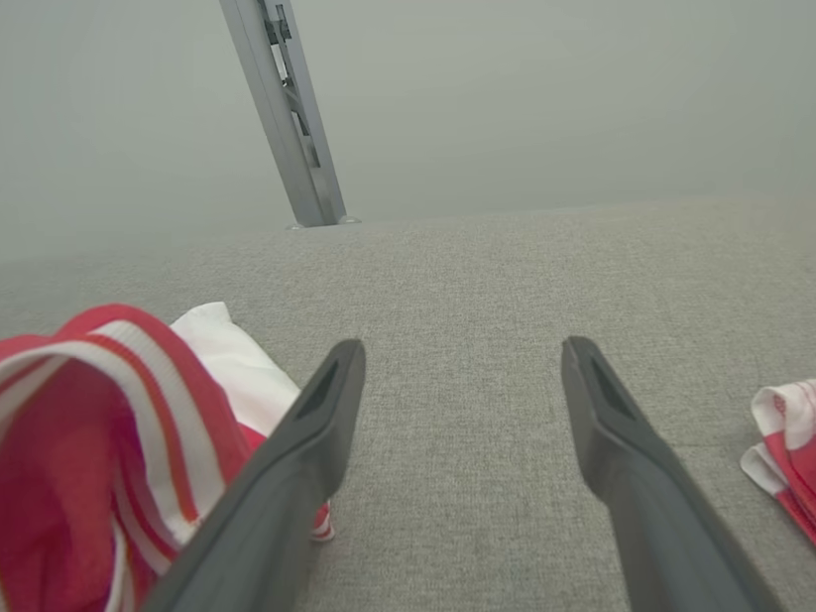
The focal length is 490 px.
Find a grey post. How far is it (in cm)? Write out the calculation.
Location: (269, 62)
Opposite edges: (245, 74), (305, 58)
Size in pixels = √((305 - 245)² + (74 - 58)²) = 62 px
Physical size ≈ 7.5 cm
Depth = focal length × physical size / size in pixels = 490 × 7.5 / 62 = 59.3 cm
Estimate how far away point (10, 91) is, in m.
0.594
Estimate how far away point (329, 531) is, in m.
0.162
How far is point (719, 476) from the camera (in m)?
0.168
